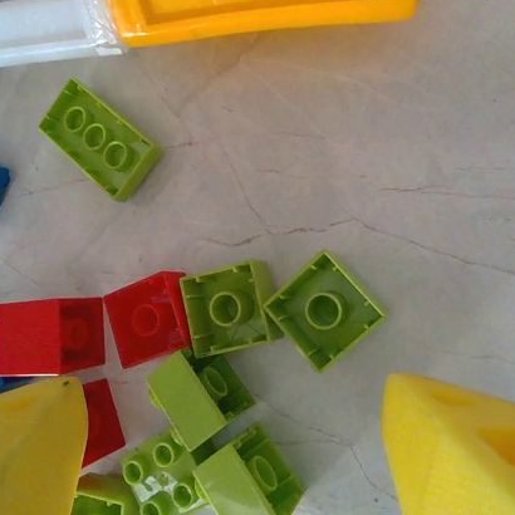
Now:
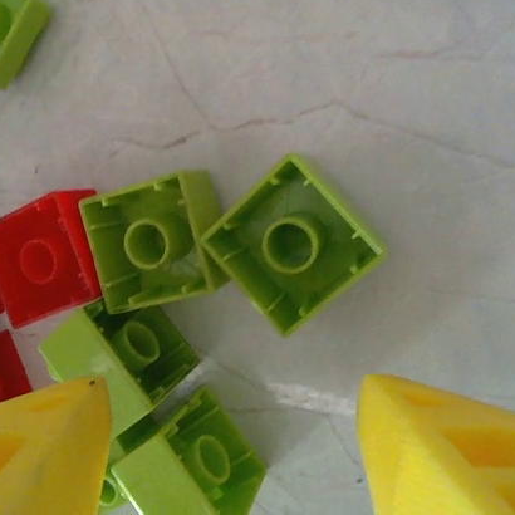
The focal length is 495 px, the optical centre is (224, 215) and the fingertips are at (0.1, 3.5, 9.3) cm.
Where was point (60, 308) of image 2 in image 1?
[160, 353]
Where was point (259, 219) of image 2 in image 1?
[303, 293]
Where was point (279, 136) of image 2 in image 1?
[316, 239]
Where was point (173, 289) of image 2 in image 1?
[242, 341]
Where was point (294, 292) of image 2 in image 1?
[326, 345]
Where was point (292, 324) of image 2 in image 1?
[324, 364]
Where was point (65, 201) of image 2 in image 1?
[170, 278]
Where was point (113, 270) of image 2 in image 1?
[200, 327]
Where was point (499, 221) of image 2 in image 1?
[466, 300]
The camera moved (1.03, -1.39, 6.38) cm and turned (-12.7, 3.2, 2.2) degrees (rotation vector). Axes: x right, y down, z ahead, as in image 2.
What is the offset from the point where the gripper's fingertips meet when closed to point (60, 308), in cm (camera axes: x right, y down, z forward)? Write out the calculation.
Same point in image 1: (160, 353)
Lens distortion: small
Without the rotation = (160, 353) rotated by (12.7, -3.2, -2.2) degrees = (138, 243)
Parallax in x = 138 − 60 = 78 px
Pixels from centre = 138 − 224 = -86 px
Depth = (focal length × move right − pixels from centre × move ahead) ÷ parallax = (495 × 1.03 − (-86) × 6.38) ÷ 78 = (509.85 − (-548.68)) ÷ 78 = 1058.53 ÷ 78 = 13.6 cm
Right of the camera = (x − centre x) × depth ÷ focal length = (60 − 224) × 13.6 ÷ 495 = -4.5 cm
Down from the camera = (y − centre y) × depth ÷ focal length = (308 − 215) × 13.6 ÷ 495 = 2.6 cm
From the fingertips = (right, down, depth) − fingertips = (-4.5, 2.6, 13.6) − (0.1, 3.5, 9.3) = (-4.6, -0.9, 4.3) cm
If I closed now, would that point be between the fingertips? no
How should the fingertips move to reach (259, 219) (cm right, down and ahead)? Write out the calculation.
Same point in image 1: (303, 293)
Lens distortion: small
Without the rotation = (303, 293) rotated by (12.7, -3.2, -2.2) degrees = (275, 180)
Parallax in y = 180 − 219 = -39 px
Pixels from centre = 180 − 215 = -35 px
Depth = (focal length × move down − pixels from centre × move ahead) ÷ parallax = (495 × (-1.39) − (-35) × 6.38) ÷ (-39) = (-688.05 − (-223.3)) ÷ (-39) = -464.75 ÷ (-39) = 11.9 cm
Right of the camera = (x − centre x) × depth ÷ focal length = (259 − 224) × 11.9 ÷ 495 = 0.8 cm
Down from the camera = (y − centre y) × depth ÷ focal length = (219 − 215) × 11.9 ÷ 495 = 0.1 cm
From the fingertips = (right, down, depth) − fingertips = (0.8, 0.1, 11.9) − (0.1, 3.5, 9.3) = (0.7, -3.4, 2.6) cm
If I closed now, would that point be between the fingertips? no
